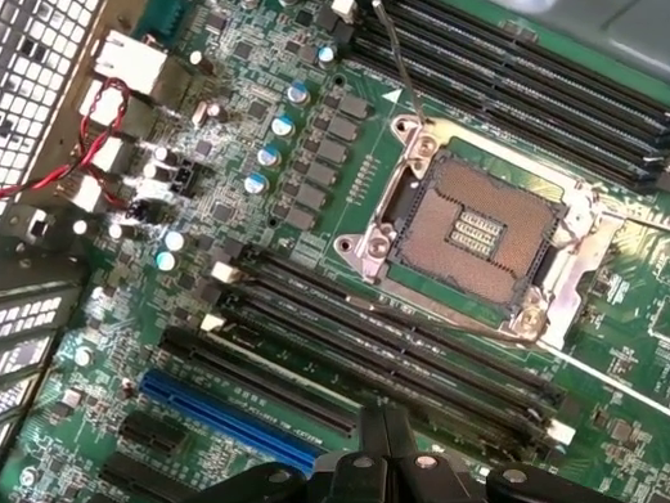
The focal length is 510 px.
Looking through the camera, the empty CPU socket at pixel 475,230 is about 21.2 cm away.
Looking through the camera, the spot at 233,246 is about 19.9 cm away.
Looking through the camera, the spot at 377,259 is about 21.0 cm away.
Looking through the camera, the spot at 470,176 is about 21.0 cm away.
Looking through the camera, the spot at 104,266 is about 22.3 cm away.
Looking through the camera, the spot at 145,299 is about 22.2 cm away.
